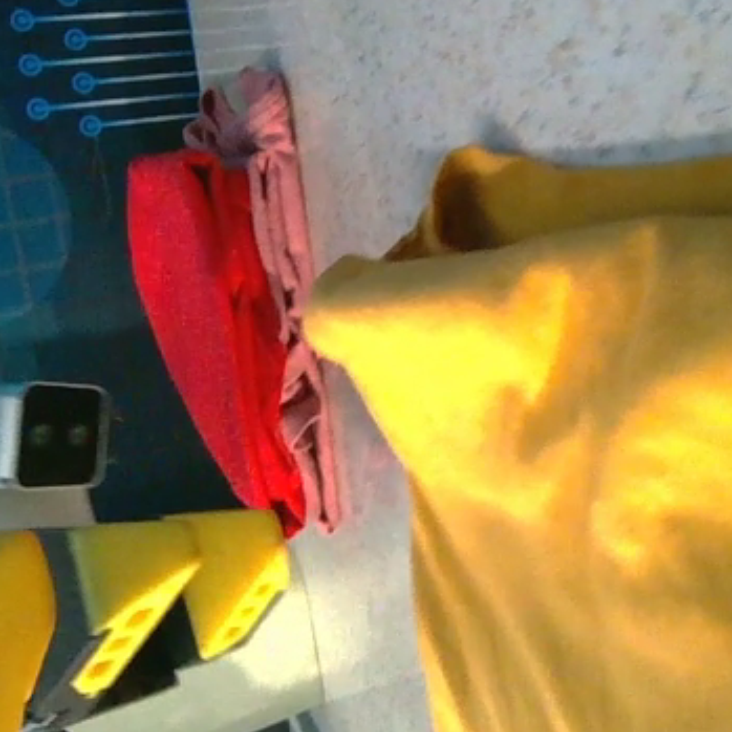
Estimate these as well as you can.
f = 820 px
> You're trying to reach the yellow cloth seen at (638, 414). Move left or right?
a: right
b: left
a
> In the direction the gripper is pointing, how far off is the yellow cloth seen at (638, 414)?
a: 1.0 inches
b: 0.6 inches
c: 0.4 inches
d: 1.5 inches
d
